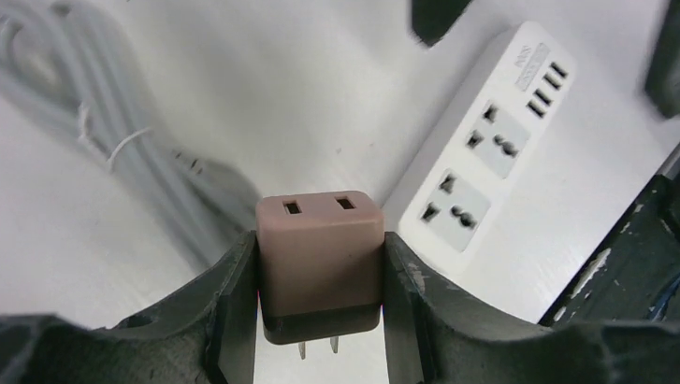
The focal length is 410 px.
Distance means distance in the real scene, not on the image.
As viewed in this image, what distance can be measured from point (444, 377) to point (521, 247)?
0.23 m

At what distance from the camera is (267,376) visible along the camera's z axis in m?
0.21

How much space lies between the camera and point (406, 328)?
95 millimetres

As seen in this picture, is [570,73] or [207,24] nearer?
[207,24]

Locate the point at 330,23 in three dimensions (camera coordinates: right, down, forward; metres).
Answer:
(-0.006, -0.098, 0.235)

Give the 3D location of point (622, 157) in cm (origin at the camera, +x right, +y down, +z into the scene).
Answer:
(20.5, -2.5, 29.7)

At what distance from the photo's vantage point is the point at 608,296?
0.28 m

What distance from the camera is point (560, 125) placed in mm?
281

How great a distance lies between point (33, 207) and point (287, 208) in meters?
0.14

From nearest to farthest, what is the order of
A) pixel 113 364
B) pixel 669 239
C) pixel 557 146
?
pixel 113 364
pixel 557 146
pixel 669 239

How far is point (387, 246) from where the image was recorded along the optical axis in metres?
0.13

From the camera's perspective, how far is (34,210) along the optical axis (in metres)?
0.19

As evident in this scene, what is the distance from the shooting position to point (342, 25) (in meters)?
0.24

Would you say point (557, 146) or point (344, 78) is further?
point (557, 146)

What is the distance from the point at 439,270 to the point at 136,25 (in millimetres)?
203

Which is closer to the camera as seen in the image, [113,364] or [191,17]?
[113,364]

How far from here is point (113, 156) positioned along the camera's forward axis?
0.555ft

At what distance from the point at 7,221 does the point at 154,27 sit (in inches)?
4.66

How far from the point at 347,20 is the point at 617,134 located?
214 mm

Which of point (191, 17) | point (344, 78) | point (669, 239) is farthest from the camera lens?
point (669, 239)

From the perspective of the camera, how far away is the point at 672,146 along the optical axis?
0.31m

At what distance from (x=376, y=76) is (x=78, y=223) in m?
0.18

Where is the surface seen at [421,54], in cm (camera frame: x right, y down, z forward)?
(5.0, -8.6, 25.2)
